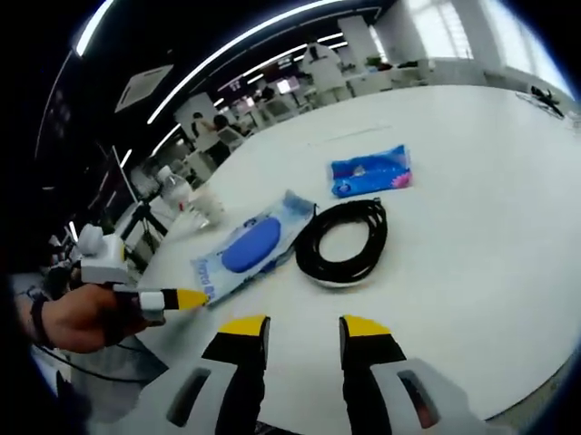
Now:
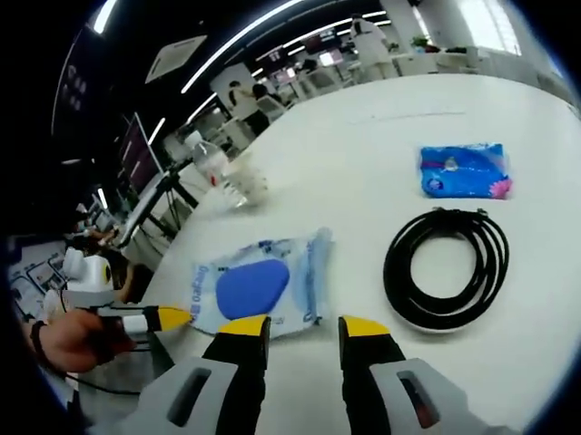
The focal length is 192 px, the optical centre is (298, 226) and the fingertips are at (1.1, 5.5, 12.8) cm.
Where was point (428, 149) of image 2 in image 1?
[338, 163]
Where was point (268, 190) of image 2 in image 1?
[224, 212]
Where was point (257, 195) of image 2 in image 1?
[215, 216]
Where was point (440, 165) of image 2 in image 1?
[349, 173]
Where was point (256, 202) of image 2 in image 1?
[215, 223]
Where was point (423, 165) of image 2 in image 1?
[335, 176]
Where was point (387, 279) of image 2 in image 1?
[299, 256]
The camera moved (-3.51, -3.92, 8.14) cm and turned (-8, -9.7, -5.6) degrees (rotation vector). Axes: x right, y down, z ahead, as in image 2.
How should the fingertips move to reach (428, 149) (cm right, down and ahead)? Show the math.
Match in image 1: (338, 163)
Lens distortion: too large to triangulate
Depth ≈ 17.9 cm
Right of the camera ≈ 15.6 cm
Down from the camera ≈ -9.2 cm
Offset = (right, down, depth) - fingertips = (15.6, -9.2, 17.9) - (1.1, 5.5, 12.8) = (14.5, -14.7, 5.1) cm
Is that point where the fingertips would close? no
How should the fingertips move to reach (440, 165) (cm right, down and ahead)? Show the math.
Match in image 1: (349, 173)
Lens distortion: too large to triangulate
Depth ≈ 18.2 cm
Right of the camera ≈ 17.6 cm
Down from the camera ≈ -7.6 cm
Offset = (right, down, depth) - fingertips = (17.6, -7.6, 18.2) - (1.1, 5.5, 12.8) = (16.5, -13.1, 5.4) cm
Is that point where the fingertips would close? no
